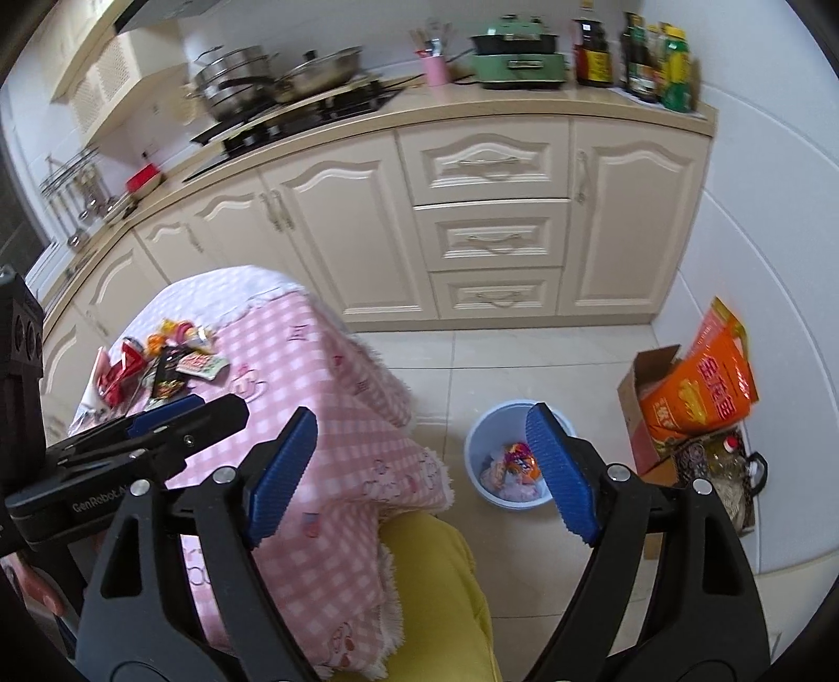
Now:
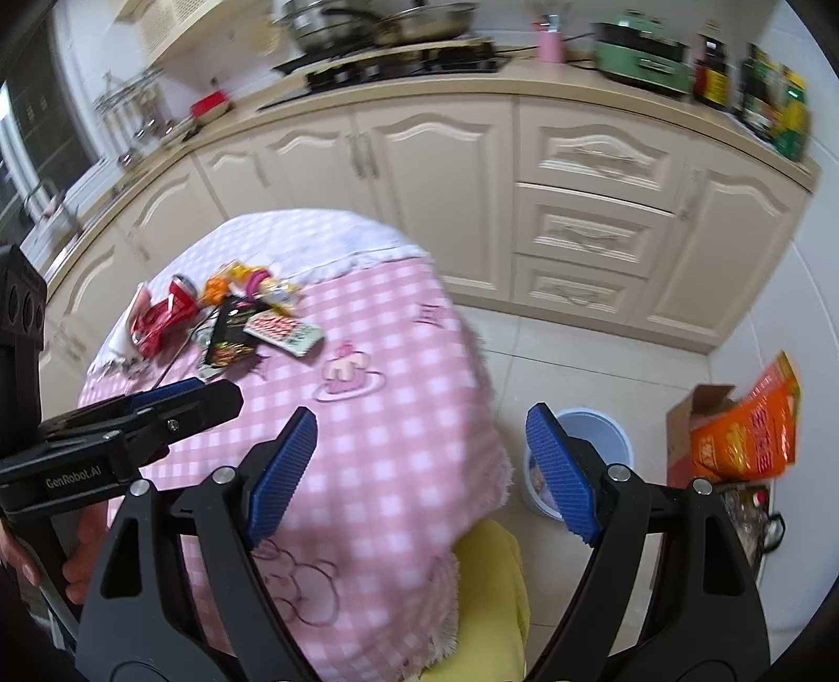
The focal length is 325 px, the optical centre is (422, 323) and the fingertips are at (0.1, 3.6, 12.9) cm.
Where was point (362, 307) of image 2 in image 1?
[254, 338]
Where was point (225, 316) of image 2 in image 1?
[163, 362]
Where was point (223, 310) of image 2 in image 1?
[161, 358]
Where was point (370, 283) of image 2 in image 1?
[261, 318]
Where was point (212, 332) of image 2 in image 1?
[155, 375]
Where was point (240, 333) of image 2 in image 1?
[174, 373]
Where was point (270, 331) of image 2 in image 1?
[193, 366]
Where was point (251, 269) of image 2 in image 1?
[178, 324]
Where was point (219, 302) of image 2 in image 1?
[159, 353]
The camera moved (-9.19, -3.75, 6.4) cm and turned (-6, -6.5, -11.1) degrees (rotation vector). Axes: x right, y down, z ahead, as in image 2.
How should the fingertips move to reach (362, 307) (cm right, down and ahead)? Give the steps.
Match in image 1: (254, 338)
Lens distortion: too large to triangulate
Depth ≈ 27.9 cm
Right of the camera = (x - centre x) · depth / focal length = (362 - 422) · 27.9 / 325 = -5.2 cm
Down from the camera = (y - centre y) · depth / focal length = (307 - 323) · 27.9 / 325 = -1.4 cm
Offset = (right, down, depth) - fingertips = (-5.2, -1.4, 27.9) - (0.1, 3.6, 12.9) = (-5.3, -5.0, 15.0) cm
Between the fingers? no
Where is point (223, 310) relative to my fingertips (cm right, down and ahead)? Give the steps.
Match in image 1: (161, 358)
Lens distortion: too large to triangulate
Depth ≈ 27.8 cm
Right of the camera ≈ -19.7 cm
Down from the camera ≈ -1.3 cm
Offset = (right, down, depth) - fingertips = (-19.7, -1.3, 27.8) - (0.1, 3.6, 12.9) = (-19.8, -4.9, 14.9) cm
Between the fingers? no
